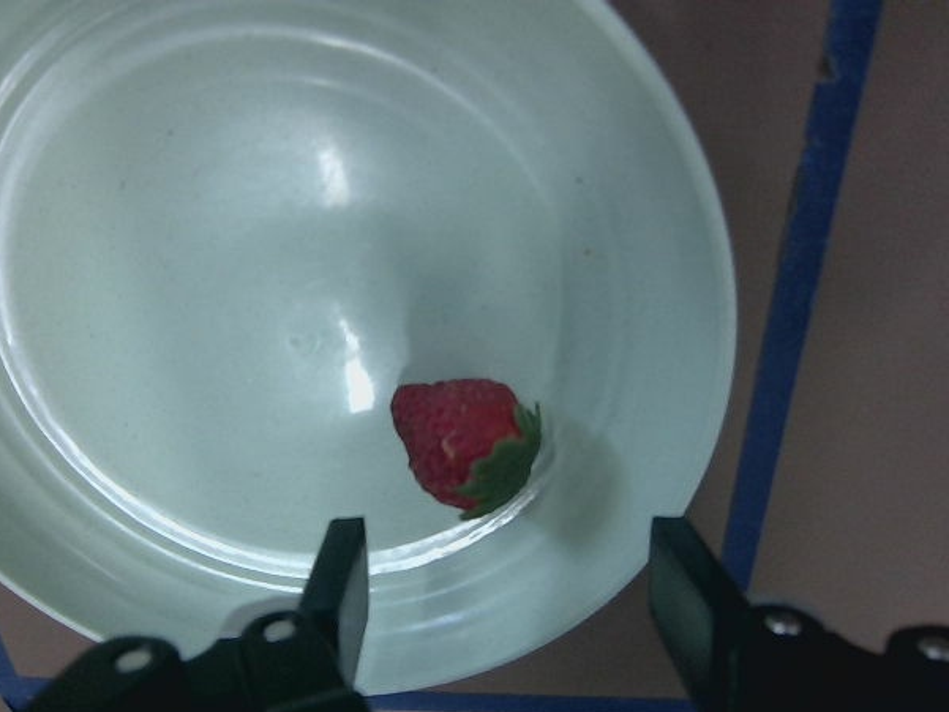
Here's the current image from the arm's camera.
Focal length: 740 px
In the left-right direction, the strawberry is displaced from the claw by 0.009 m to the left.
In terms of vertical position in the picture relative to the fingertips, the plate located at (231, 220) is further up.
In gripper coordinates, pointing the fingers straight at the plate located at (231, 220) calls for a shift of 0.062 m to the left and 0.071 m up.
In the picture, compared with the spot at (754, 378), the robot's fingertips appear lower.
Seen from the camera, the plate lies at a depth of 0.164 m.
